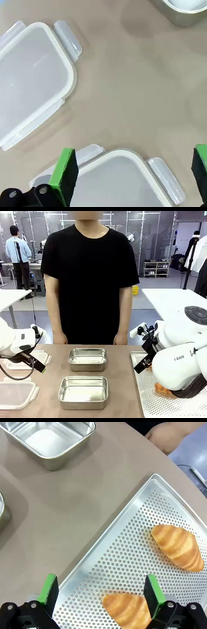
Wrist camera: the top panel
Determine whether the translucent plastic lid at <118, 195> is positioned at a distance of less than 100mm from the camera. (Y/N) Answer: N
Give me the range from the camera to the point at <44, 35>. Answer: 285mm
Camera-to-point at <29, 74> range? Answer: 288mm
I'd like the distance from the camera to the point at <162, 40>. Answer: 248mm
